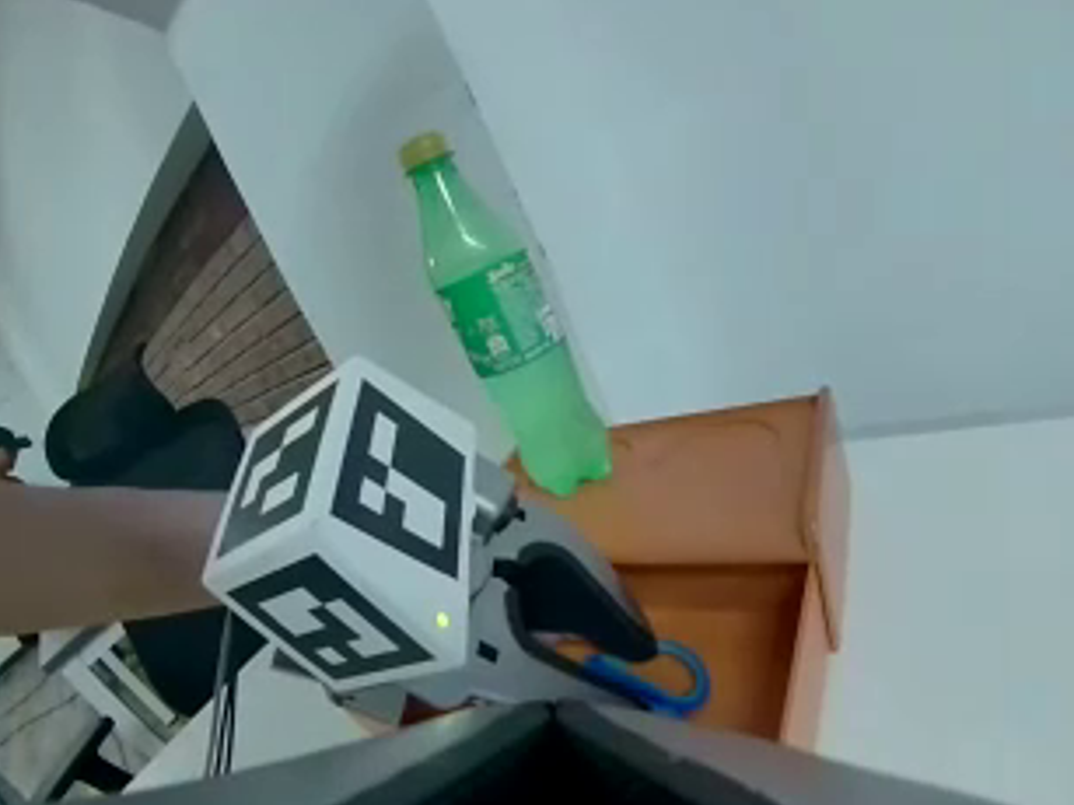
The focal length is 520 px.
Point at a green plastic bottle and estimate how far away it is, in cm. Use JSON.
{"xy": [481, 267], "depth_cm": 28.8}
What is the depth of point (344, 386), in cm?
15.5
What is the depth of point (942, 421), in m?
0.406
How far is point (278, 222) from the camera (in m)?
0.592
